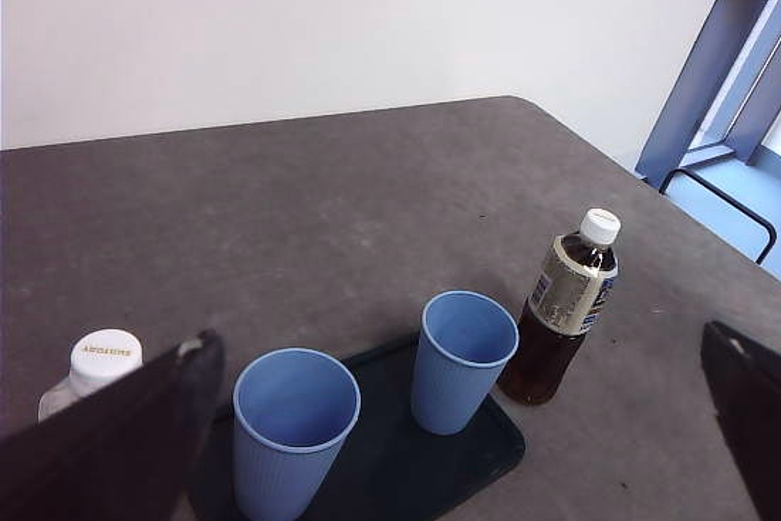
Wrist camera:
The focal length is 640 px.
[INFO] end effector to the white cap at x=107, y=357 axial: 0.153 m
[INFO] the white cap at x=107, y=357 lateral offset: Left: 0.169 m
